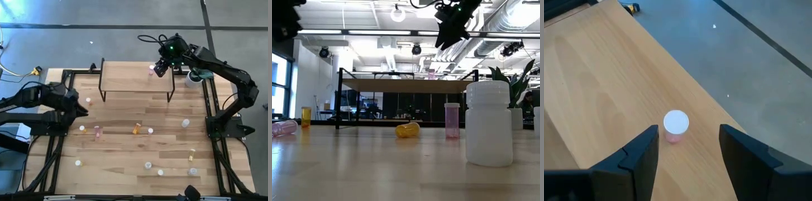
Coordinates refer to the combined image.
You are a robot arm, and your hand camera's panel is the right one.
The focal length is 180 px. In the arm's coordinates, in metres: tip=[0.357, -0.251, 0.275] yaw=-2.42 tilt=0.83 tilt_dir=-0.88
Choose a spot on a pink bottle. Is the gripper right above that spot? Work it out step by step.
Pink bottle: pixel (676, 125)
Going straight down, the gripper lands at: (680, 162)
Offset right in the image: about -0.007 m
Offset up in the image: about 0.027 m
Image right, in the arm's axes = (cos(yaw), sin(yaw)) = (cos(-2.42), sin(-2.42)) = (-0.751, -0.661)
Image up, in the arm's axes = (-sin(yaw), cos(yaw)) = (0.661, -0.751)
Move = offset right * image right + offset up * image up = -0.007 * (-0.751, -0.661) + 0.027 * (0.661, -0.751) = (0.023, -0.016) m
Goal = tip + move = (0.357, -0.251) + (0.023, -0.016) = (0.380, -0.267) m
Length of the move = sqrt(0.023^2 + (-0.016)^2) = 0.028 m
Lined up (within 0.02 m)? 0.028 >= 0.02, so no
